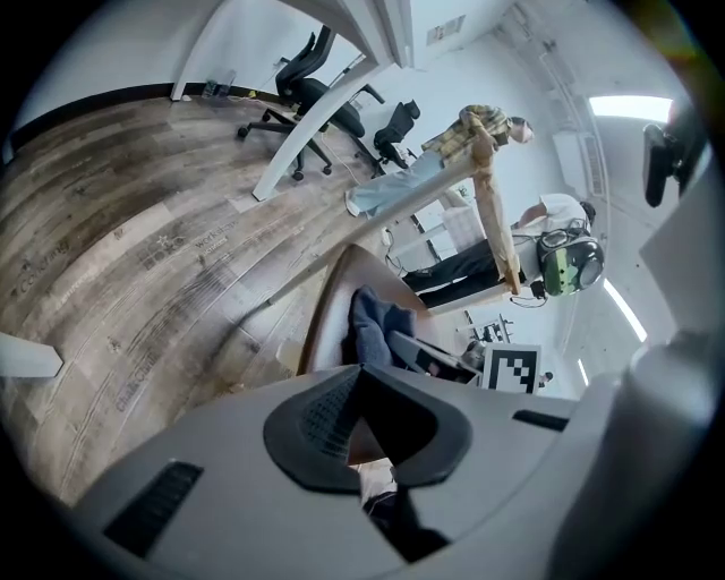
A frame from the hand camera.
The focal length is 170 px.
When you look at this picture and think about how far things are from the camera, which would you say is nearer, the spot at pixel (404, 159) or the seat at (329, 306)? It may not be in the frame, in which case answer 'not visible'.
Answer:
the seat at (329, 306)
distance from camera to the spot at pixel (495, 257)?
Answer:
around 34.7 centimetres
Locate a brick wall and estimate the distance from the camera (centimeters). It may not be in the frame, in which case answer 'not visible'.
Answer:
not visible
Estimate depth: the spot at pixel (372, 162).
Answer:
around 238.5 centimetres
